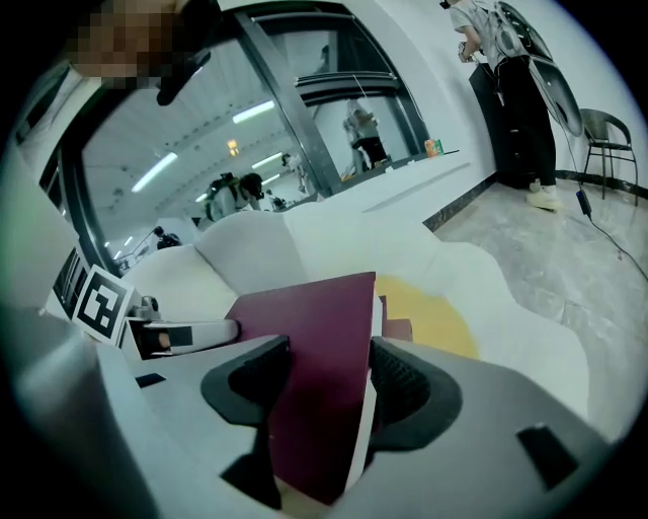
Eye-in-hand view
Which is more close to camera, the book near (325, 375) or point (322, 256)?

the book near (325, 375)

